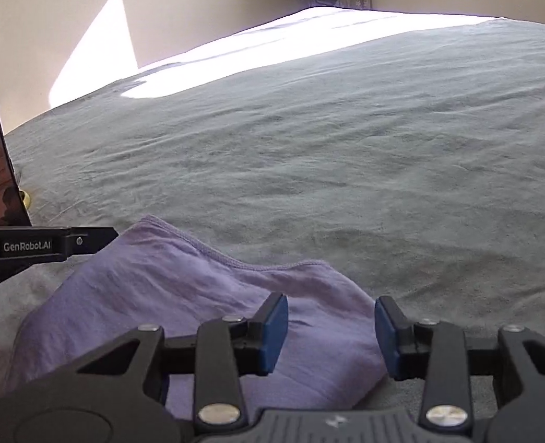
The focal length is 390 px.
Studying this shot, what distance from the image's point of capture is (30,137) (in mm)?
701

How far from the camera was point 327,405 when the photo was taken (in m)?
0.133

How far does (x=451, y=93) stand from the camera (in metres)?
0.458

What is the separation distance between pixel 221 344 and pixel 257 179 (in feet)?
0.892

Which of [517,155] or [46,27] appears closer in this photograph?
[517,155]

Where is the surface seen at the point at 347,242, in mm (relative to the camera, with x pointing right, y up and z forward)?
(50, -14, 256)

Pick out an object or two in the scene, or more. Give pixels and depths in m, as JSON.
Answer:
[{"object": "bed", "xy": [339, 201], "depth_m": 0.298}]

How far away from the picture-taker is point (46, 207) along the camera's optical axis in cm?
41.3

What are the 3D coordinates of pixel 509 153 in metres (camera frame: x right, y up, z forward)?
(0.217, 0.063, 0.309)

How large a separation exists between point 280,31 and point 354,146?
95.9cm

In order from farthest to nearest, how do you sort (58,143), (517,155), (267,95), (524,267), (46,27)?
(46,27)
(58,143)
(267,95)
(517,155)
(524,267)

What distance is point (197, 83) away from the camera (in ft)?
2.450

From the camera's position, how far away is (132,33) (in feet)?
5.081

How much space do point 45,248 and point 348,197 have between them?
0.231 m

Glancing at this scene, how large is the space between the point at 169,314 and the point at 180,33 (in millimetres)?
1879

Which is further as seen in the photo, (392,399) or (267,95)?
(267,95)

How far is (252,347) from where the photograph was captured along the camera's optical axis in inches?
3.82

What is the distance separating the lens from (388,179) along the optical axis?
313 mm
